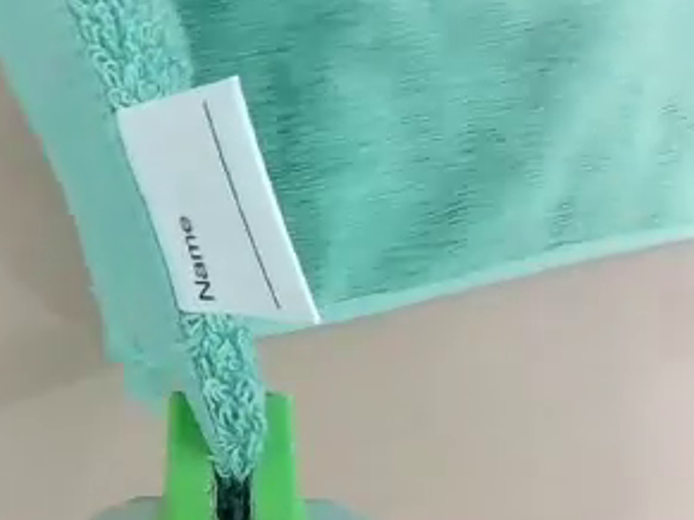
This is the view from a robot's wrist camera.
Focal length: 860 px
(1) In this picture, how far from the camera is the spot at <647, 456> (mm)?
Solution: 320 millimeters from the camera.
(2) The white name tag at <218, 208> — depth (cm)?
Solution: Its depth is about 12 centimeters.
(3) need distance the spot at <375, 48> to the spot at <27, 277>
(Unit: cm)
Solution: They're about 11 centimeters apart.
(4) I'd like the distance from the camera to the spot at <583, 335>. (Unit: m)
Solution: The depth is 0.28 meters.
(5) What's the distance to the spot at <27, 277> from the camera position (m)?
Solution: Around 0.21 meters.
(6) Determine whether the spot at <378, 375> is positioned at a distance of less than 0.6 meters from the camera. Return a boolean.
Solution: True
